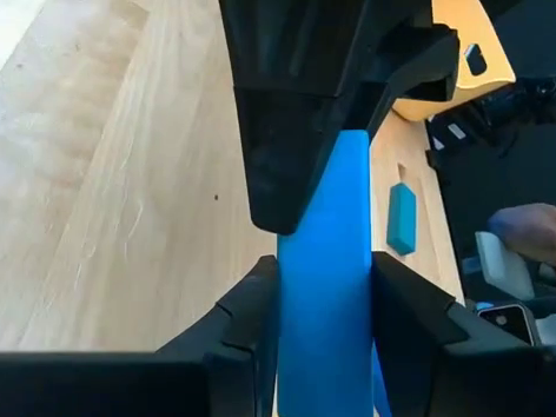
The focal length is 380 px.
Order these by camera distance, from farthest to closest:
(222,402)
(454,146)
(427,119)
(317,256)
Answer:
(454,146) → (427,119) → (317,256) → (222,402)

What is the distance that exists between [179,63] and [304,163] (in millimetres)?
194

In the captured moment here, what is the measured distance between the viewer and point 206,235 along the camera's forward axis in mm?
211

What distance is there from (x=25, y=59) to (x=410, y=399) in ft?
0.70

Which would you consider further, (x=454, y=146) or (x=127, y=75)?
(x=454, y=146)

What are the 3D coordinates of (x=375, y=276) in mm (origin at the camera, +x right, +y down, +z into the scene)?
(24, 16, 92)

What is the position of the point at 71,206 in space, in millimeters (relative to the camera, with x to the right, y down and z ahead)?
(-91, -1, 169)

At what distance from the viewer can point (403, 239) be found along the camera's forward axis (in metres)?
0.33

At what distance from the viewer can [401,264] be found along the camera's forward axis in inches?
3.80

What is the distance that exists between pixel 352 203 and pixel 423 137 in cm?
45.5

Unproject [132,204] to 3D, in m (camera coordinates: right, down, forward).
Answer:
(-0.072, -0.002, 0.189)

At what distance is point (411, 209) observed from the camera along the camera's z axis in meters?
0.36

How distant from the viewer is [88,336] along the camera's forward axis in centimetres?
15.3

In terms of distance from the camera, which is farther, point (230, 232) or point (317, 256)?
point (230, 232)

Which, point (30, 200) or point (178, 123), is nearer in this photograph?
point (30, 200)

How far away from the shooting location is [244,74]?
9.8 centimetres

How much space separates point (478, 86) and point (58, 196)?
1.379ft

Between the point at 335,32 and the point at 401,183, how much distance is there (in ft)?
1.02

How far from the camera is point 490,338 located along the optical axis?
0.198 feet

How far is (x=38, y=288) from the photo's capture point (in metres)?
0.15

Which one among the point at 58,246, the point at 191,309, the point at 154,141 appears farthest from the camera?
the point at 154,141

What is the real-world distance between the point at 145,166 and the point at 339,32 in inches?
5.73

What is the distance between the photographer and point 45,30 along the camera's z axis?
0.643 feet
